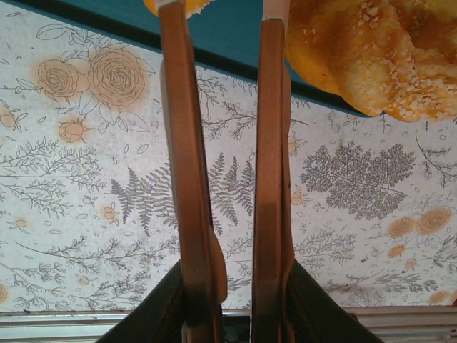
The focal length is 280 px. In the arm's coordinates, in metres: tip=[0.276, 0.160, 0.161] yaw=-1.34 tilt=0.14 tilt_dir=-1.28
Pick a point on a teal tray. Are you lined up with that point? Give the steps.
Teal tray: pixel (226, 30)
Spot straight below the gripper: (207, 131)
Offset right in the picture ≈ 0.016 m
Offset up in the picture ≈ 0.075 m
Picture right, in the arm's axes = (cos(yaw), sin(yaw)) = (cos(-1.34), sin(-1.34)) = (0.229, -0.973)
Picture up, in the arm's axes = (-sin(yaw), cos(yaw)) = (0.973, 0.229)
Move = offset right × picture right + offset up × picture up = 0.016 × (0.229, -0.973) + 0.075 × (0.973, 0.229) = (0.077, 0.002) m
New position = tip + move = (0.276, 0.160) + (0.077, 0.002) = (0.353, 0.162) m
Distance to move = √(0.077² + 0.002²) = 0.077 m
Lined up (within 0.02 m)? 0.077 ≥ 0.02, so no
